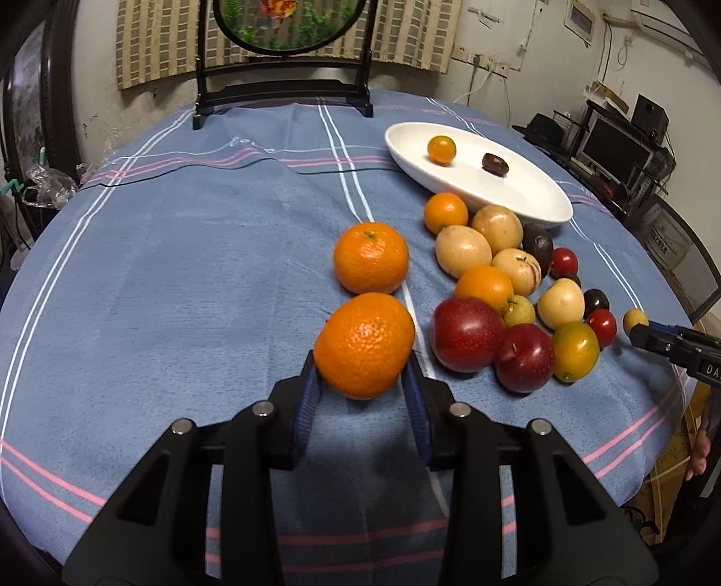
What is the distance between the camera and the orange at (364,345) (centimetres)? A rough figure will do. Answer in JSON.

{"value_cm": 9}

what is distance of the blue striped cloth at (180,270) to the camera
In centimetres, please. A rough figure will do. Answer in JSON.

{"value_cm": 17}

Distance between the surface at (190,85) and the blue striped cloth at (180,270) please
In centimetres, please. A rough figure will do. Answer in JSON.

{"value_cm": 122}

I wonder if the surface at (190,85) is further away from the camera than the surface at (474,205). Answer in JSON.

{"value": true}

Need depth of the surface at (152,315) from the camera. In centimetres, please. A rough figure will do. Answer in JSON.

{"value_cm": 14}

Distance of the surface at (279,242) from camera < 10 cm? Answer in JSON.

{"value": false}

